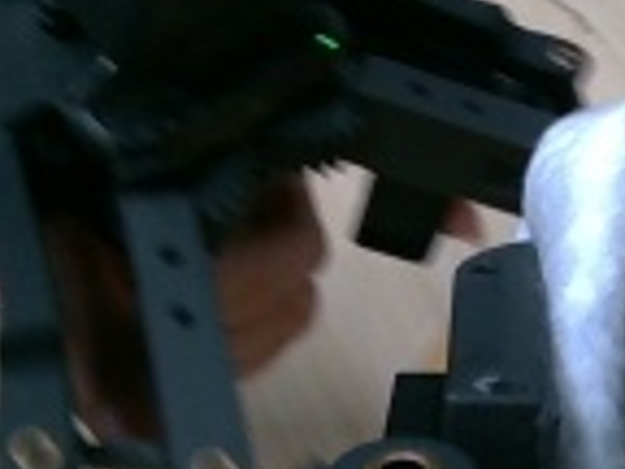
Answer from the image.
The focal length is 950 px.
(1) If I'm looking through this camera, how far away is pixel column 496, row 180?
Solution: 16.8 centimeters
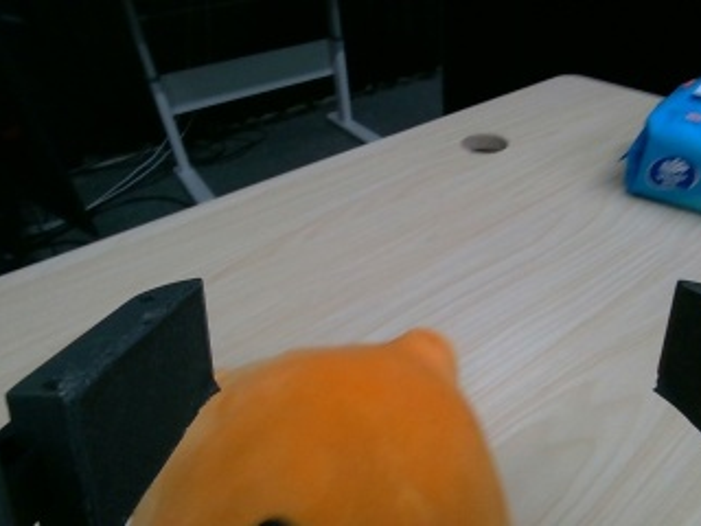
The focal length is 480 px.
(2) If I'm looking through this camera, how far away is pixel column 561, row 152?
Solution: 46.2 centimeters
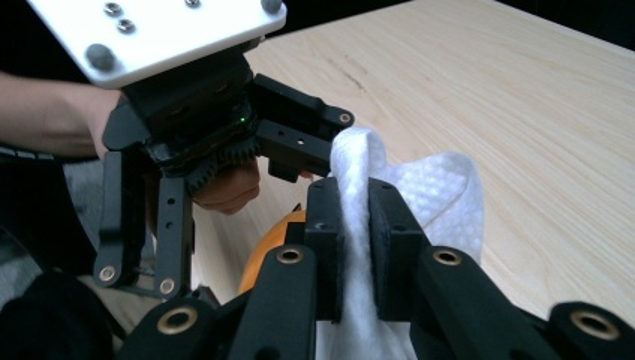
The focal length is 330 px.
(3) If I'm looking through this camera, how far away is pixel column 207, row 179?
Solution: 14.9 centimeters
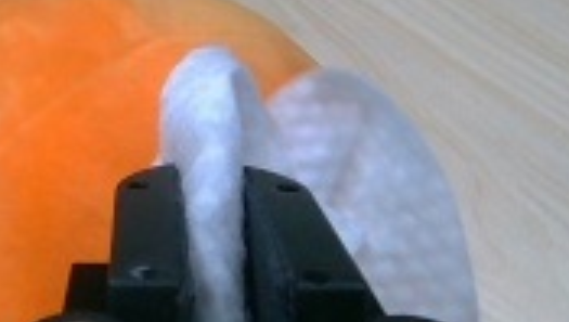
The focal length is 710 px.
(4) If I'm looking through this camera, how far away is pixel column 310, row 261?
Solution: 7.8 centimeters
